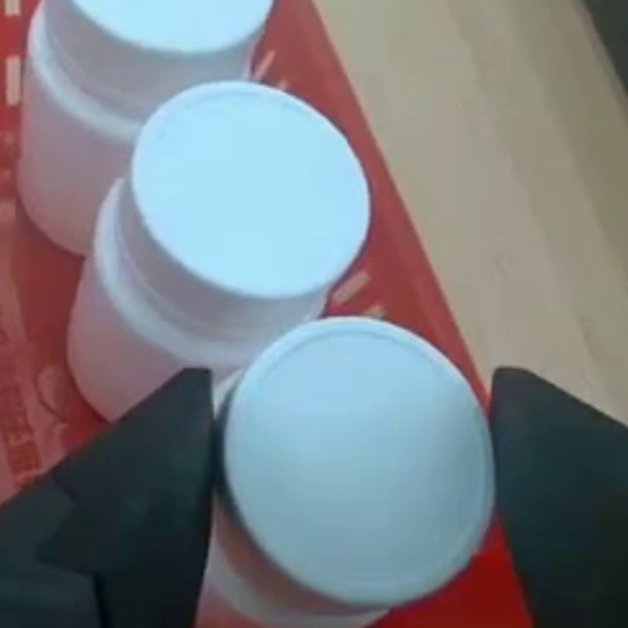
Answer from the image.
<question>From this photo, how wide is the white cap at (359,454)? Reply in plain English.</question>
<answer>A grasp on the white cap at (359,454) requires a jaw opening of about 3.2 cm.</answer>
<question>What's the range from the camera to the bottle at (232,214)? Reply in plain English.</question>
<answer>The bottle at (232,214) is at a depth of 11.7 cm.</answer>
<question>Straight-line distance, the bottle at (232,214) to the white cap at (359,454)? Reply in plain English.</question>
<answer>The distance of the bottle at (232,214) from the white cap at (359,454) is about 3.9 cm.</answer>
